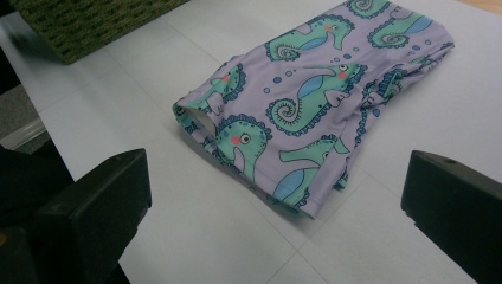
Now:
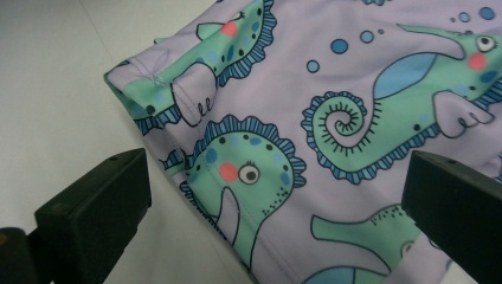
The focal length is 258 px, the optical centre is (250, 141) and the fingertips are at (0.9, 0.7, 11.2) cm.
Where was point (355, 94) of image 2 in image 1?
[289, 98]
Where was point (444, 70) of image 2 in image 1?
[329, 81]
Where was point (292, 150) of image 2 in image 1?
[263, 125]
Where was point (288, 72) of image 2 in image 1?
[255, 94]
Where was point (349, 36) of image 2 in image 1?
[281, 74]
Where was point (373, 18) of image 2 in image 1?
[290, 66]
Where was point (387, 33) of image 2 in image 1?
[297, 70]
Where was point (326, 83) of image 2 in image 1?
[274, 96]
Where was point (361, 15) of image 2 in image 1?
[285, 66]
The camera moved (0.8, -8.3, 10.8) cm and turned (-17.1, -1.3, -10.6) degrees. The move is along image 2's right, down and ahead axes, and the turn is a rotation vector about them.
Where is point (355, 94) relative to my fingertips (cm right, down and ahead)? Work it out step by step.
In image 1: (289, 98)
Lens distortion: small
Corrected for the turn = (289, 98) rotated by (17.1, 1.3, 10.6) degrees = (315, 22)
Disparity in y = 22 − 94 = -72 px
Pixels from centre = 22 − 141 = -119 px
Depth = (focal length × move down − pixels from centre × move ahead) / disparity = (258 × (-8.3) − (-119) × 10.8) / (-72) = (-2141.4 − (-1285.2)) / (-72) = -856.2 / (-72) = 11.9 cm
Right of the camera = (x − centre x) × depth / focal length = (355 − 250) × 11.9 / 258 = 4.8 cm
Down from the camera = (y − centre y) × depth / focal length = (94 − 141) × 11.9 / 258 = -2.2 cm
From the fingertips = (right, down, depth) − fingertips = (4.8, -2.2, 11.9) − (0.9, 0.7, 11.2) = (3.9, -2.9, 0.7) cm
Between the fingers? no
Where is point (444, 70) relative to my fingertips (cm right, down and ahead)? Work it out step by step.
In image 1: (329, 81)
Lens distortion: small
Corrected for the turn = (329, 81) rotated by (17.1, 1.3, 10.6) degrees = (364, 10)
Disparity in x = 364 − 444 = -80 px
Pixels from centre = 364 − 250 = 114 px
Depth = (focal length × move right − pixels from centre × move ahead) / disparity = (258 × 0.8 − 114 × 10.8) / (-80) = (206.4 − 1231.2) / (-80) = -1024.8 / (-80) = 12.8 cm
Right of the camera = (x − centre x) × depth / focal length = (444 − 250) × 12.8 / 258 = 9.6 cm
Down from the camera = (y − centre y) × depth / focal length = (70 − 141) × 12.8 / 258 = -3.5 cm
From the fingertips = (right, down, depth) − fingertips = (9.6, -3.5, 12.8) − (0.9, 0.7, 11.2) = (8.7, -4.2, 1.6) cm
Between the fingers? no
